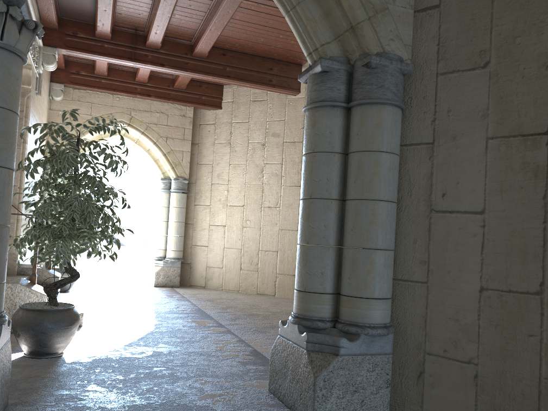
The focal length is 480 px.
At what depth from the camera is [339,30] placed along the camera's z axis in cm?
240

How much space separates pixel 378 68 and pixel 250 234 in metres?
5.39

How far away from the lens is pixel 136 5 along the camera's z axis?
5.41 metres

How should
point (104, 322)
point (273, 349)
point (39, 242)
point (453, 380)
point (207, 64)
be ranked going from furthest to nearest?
1. point (207, 64)
2. point (104, 322)
3. point (39, 242)
4. point (273, 349)
5. point (453, 380)

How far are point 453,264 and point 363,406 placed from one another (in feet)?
2.58

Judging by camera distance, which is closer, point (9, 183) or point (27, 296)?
point (9, 183)

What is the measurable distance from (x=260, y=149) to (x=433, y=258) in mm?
5496

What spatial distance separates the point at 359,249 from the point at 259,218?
17.2ft

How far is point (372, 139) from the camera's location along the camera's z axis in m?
2.30

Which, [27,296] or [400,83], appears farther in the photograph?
[27,296]

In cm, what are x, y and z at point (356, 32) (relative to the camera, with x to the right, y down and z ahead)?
(40, -83, 236)

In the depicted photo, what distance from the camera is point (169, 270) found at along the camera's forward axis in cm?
762

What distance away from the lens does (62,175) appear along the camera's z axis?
3234 mm

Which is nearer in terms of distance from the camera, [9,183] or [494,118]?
[9,183]

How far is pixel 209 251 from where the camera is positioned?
7796mm

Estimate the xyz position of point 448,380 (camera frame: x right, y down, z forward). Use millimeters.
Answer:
(808, 810, 2190)

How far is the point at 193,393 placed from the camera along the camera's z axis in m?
2.50

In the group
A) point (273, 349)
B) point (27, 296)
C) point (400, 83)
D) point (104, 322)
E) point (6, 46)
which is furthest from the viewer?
point (104, 322)

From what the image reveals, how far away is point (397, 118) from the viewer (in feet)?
7.68

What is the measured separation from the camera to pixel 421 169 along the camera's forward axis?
2.39 meters

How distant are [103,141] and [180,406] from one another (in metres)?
6.07

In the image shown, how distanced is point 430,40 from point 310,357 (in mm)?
1652

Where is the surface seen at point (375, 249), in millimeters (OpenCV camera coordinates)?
(482, 210, 2288)
